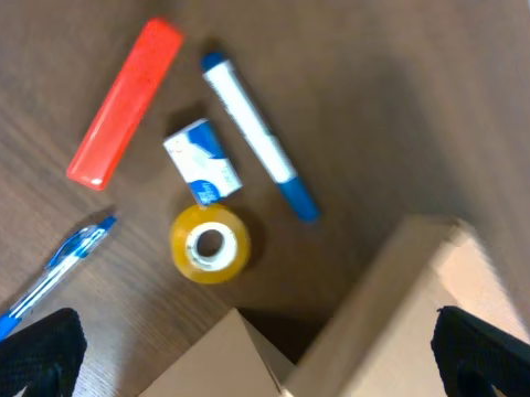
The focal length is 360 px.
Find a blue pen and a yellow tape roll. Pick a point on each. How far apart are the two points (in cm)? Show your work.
Blue pen: at (220, 73), depth ≈ 23.2 cm
Yellow tape roll: at (212, 269), depth ≈ 25.7 cm
Offset across the image ≈ 13.2 cm
Depth offset = 25.7 − 23.2 = 2.5 cm
Total distance = √(offset across the image² + depth offset²) = √(13.2² + 2.5²) = 13.4 cm
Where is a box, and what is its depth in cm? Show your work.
Pixel: (192, 147)
Opposite edges: (184, 129), (222, 197)
Span in the image = √((222 − 184)² + (197 − 129)²) = 78 px
Real span ≈ 5.2 cm
Depth = focal length × real span / span in the image = 360 × 5.2 / 78 = 24.0 cm
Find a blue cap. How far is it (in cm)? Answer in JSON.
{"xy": [293, 189], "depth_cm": 26.9}
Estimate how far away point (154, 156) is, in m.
0.245
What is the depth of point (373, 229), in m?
0.318
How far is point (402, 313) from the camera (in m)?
0.189
